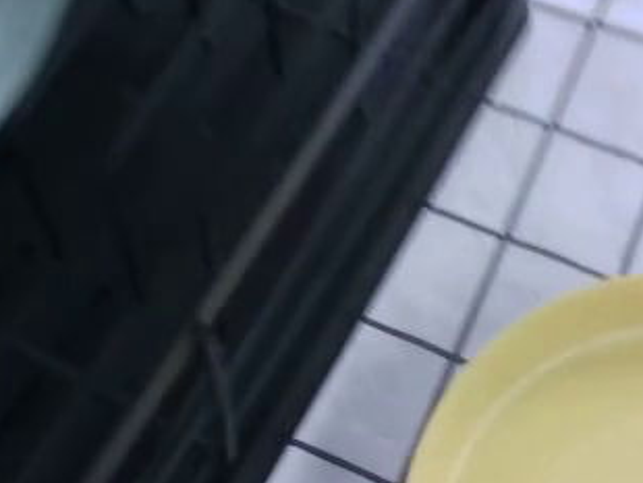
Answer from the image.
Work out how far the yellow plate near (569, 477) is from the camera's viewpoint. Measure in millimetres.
390
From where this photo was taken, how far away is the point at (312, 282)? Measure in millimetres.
419
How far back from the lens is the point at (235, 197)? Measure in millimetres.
432
